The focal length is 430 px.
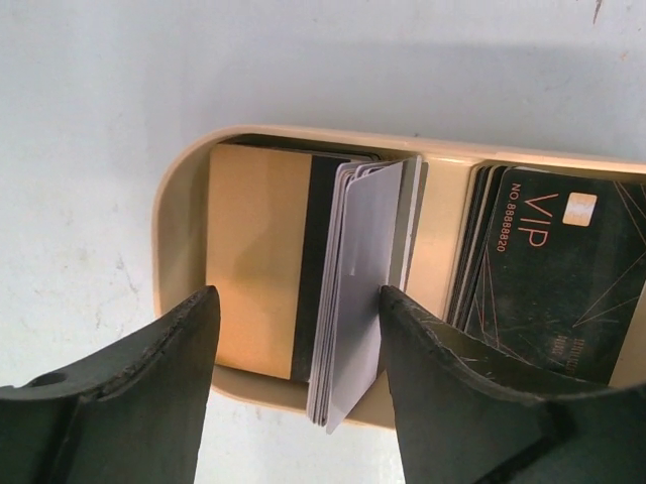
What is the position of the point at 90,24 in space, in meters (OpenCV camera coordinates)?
(-0.098, -0.092, 0.178)

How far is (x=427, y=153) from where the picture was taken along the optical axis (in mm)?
159

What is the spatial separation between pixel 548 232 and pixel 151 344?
5.22 inches

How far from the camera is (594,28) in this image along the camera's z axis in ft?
0.491

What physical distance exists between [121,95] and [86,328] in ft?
0.398

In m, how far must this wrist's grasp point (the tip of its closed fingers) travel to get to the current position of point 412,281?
0.054

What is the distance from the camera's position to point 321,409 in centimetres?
14.6

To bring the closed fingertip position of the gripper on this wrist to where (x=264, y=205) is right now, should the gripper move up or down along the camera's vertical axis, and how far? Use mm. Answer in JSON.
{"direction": "up", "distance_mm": 31}

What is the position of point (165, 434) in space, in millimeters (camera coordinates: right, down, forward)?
(-33, 40, 89)

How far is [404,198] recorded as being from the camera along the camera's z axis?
15.7 cm

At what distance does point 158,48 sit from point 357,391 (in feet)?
0.517

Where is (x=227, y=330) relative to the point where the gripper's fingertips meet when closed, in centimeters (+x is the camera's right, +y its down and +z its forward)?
(-2.8, 1.5, 1.4)

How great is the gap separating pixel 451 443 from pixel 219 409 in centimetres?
17.0

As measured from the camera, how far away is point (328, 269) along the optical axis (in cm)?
13.4

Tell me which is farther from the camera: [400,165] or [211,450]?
[211,450]

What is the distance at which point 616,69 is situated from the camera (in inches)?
5.98

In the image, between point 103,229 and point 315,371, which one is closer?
point 315,371

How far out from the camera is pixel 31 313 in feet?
0.738

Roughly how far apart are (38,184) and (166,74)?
87 mm

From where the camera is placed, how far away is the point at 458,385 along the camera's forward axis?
0.075 m

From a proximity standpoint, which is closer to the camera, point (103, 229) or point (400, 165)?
point (400, 165)

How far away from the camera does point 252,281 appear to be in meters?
0.155

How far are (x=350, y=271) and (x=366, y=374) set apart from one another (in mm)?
47

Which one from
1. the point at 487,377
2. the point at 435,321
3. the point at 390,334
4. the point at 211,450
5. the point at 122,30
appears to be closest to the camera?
the point at 487,377

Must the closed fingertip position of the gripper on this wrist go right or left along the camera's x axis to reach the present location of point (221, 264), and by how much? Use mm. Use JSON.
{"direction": "left", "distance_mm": 28}

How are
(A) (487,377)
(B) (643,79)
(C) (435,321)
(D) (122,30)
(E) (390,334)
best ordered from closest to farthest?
(A) (487,377) < (C) (435,321) < (E) (390,334) < (B) (643,79) < (D) (122,30)

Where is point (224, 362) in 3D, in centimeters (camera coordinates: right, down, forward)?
(-3.9, 4.7, 16.8)
